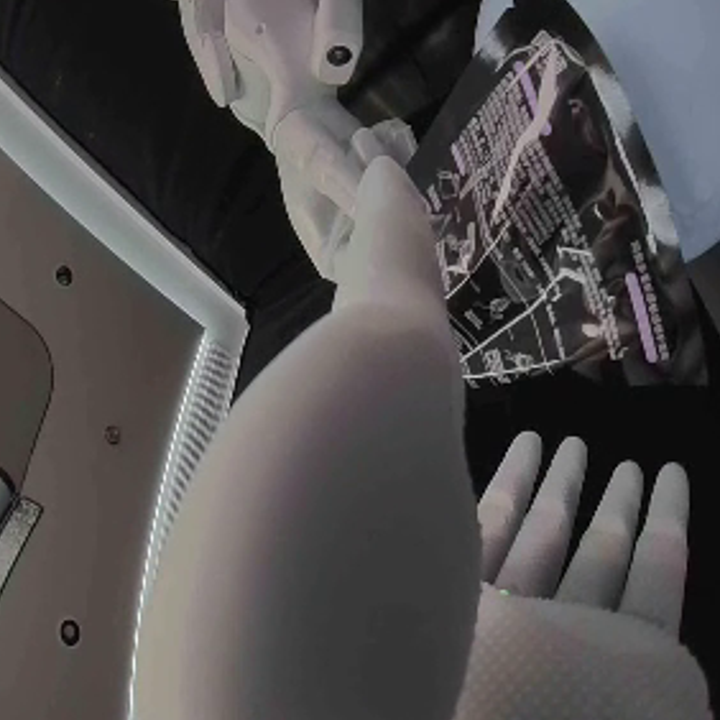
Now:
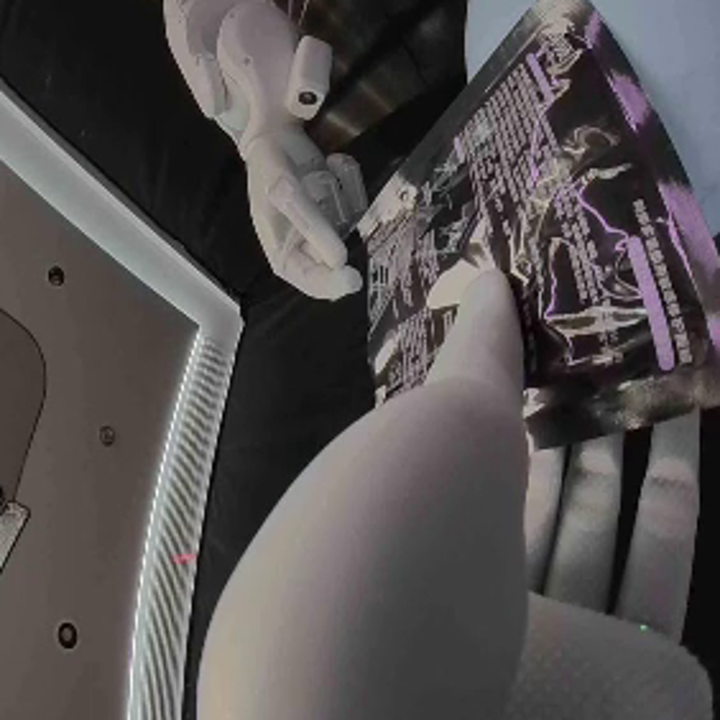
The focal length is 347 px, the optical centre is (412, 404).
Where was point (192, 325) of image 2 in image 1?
[198, 328]
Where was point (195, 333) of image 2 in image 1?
[200, 336]
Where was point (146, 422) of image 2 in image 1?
[152, 423]
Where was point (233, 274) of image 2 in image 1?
[240, 279]
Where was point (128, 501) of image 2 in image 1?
[133, 501]
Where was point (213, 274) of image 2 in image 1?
[219, 278]
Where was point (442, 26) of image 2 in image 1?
[451, 38]
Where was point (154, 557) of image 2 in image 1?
[157, 557]
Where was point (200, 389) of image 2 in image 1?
[205, 391]
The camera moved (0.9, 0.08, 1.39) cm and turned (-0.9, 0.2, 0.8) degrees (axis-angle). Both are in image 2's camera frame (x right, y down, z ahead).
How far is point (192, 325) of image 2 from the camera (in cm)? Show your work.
Match in image 1: (198, 328)
Lens distortion: too large to triangulate
Depth ≈ 129.1 cm
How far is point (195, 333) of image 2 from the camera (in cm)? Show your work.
Match in image 1: (200, 336)
Lens distortion: too large to triangulate
Depth ≈ 129.6 cm
